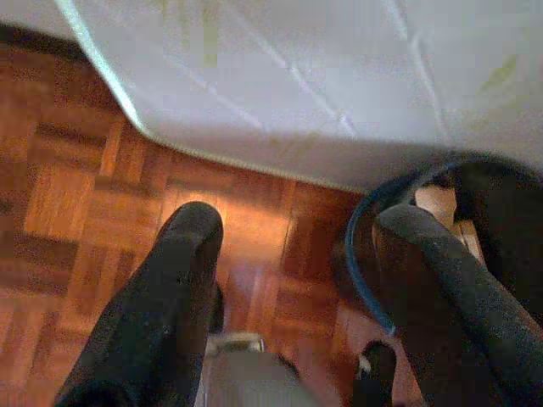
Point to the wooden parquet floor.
(76, 186)
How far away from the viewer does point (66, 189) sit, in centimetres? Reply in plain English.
I'd say 61.2 centimetres.
